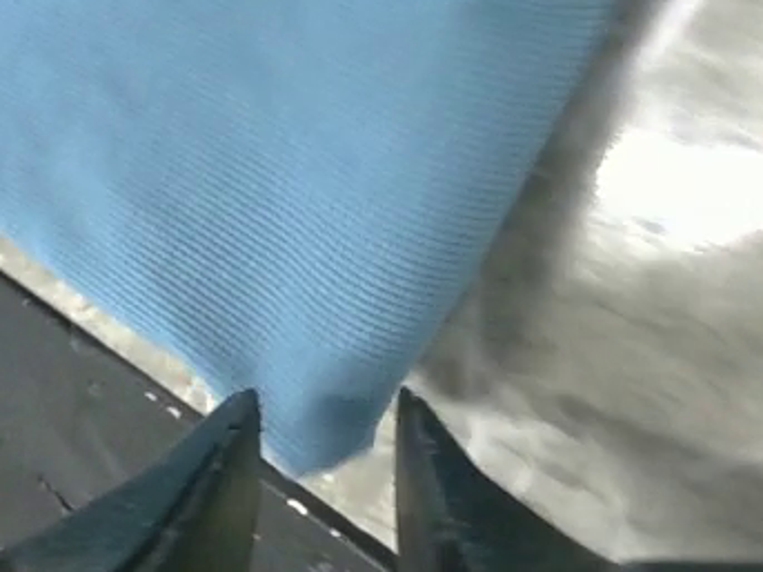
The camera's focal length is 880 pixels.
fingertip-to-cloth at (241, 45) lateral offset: 2 centimeters to the left
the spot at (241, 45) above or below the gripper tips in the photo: above
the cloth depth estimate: 17 centimeters
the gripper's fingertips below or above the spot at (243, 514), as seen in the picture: above
